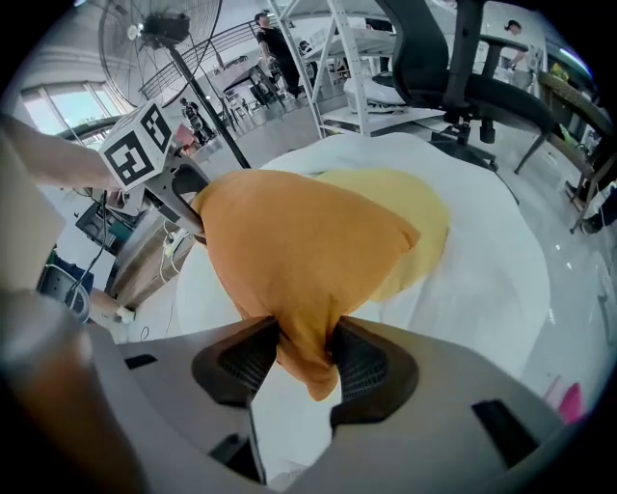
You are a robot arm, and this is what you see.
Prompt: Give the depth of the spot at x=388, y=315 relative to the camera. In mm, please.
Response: 216

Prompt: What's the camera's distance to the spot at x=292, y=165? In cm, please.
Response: 46.8

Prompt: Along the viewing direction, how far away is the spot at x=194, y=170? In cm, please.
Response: 20.5

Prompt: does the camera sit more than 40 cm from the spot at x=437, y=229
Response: no

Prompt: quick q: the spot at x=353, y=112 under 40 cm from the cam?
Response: no

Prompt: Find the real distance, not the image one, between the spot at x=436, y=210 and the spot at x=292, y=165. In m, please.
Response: 0.438

